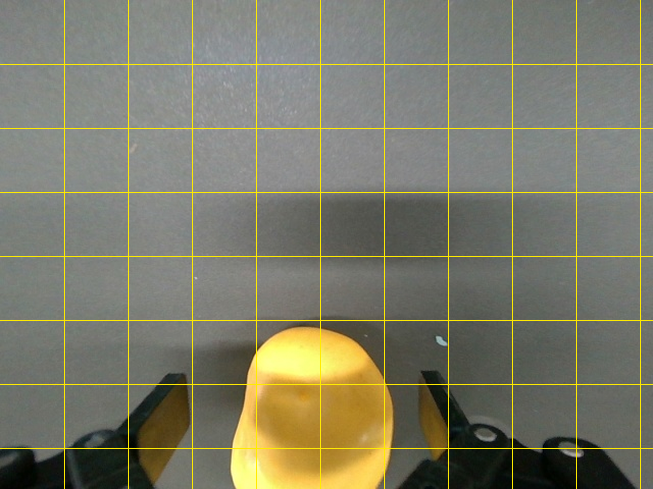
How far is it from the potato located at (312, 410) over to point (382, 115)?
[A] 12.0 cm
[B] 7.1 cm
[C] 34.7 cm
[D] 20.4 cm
A
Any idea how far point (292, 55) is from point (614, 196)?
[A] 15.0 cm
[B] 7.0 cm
A
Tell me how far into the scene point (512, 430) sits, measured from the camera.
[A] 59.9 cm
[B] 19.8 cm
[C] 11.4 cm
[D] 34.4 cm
B
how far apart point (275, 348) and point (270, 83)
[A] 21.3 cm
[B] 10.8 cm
B
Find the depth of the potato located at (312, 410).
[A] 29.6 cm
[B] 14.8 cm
B
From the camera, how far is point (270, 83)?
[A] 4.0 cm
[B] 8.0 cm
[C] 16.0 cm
C
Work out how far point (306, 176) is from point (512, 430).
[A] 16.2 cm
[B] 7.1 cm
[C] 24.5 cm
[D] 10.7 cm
A
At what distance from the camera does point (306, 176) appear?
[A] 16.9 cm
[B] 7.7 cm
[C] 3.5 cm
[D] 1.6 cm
A
